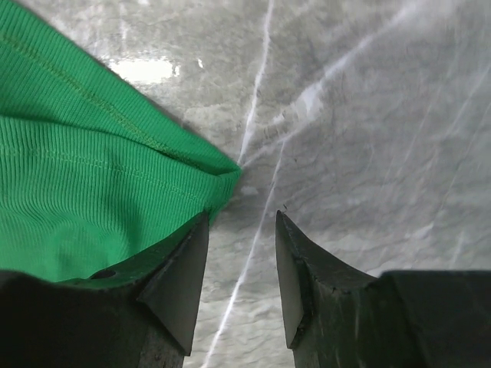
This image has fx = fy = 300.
- How far must I translate sideways so my jaws align with the green cloth near (103, 175)? Roughly is fine.
- 65 mm left, more or less.
- depth from camera for the green cloth near (103, 175)
Roughly is fine.
- I'd estimate 142 mm.
